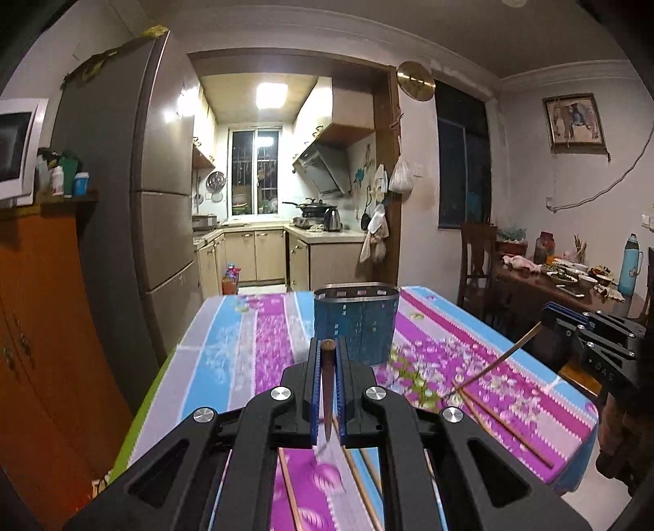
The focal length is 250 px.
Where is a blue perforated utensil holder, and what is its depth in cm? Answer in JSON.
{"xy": [359, 312], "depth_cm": 40.7}
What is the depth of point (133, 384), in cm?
77.7
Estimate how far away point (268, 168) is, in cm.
342.6
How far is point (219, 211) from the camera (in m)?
3.25
